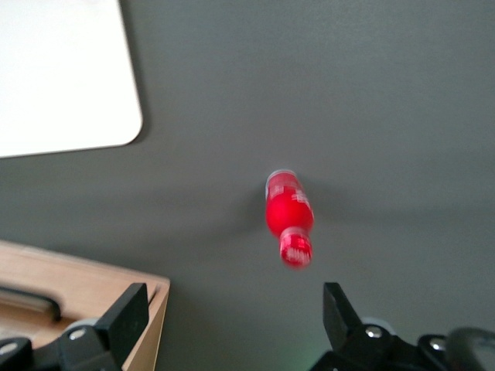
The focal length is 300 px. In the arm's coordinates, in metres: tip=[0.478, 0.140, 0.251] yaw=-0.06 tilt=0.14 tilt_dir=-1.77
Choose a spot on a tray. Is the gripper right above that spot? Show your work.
Tray: pixel (69, 78)
Where the gripper would land: (248, 172)
Gap right in the image ≈ -0.226 m
Gap up in the image ≈ 0.130 m
Image right, in the arm's axes = (cos(yaw), sin(yaw)) = (cos(-0.06), sin(-0.06)) = (0.998, -0.060)
Image up, in the arm's axes = (-sin(yaw), cos(yaw)) = (0.060, 0.998)
Move = gap right · image right + gap up · image up = -0.226 · (0.998, -0.060) + 0.130 · (0.060, 0.998) = (-0.218, 0.143) m
Goal = tip + move = (0.478, 0.140) + (-0.218, 0.143) = (0.260, 0.283) m
Length of the move = √((-0.218)² + 0.143²) = 0.261 m
Lined up (within 0.02 m)? 0.261 ≥ 0.02, so no
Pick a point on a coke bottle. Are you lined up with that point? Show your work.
Coke bottle: pixel (288, 216)
Where the gripper would land: (248, 172)
Gap right in the image ≈ 0.043 m
Gap up in the image ≈ -0.010 m
Image right, in the arm's axes = (cos(yaw), sin(yaw)) = (cos(-0.06), sin(-0.06)) = (0.998, -0.060)
Image up, in the arm's axes = (-sin(yaw), cos(yaw)) = (0.060, 0.998)
Move = gap right · image right + gap up · image up = 0.043 · (0.998, -0.060) + (-0.010) · (0.060, 0.998) = (0.042, -0.013) m
Goal = tip + move = (0.478, 0.140) + (0.042, -0.013) = (0.520, 0.127) m
Length of the move = √(0.042² + (-0.013)²) = 0.044 m
Lined up (within 0.02 m)? 0.044 ≥ 0.02, so no
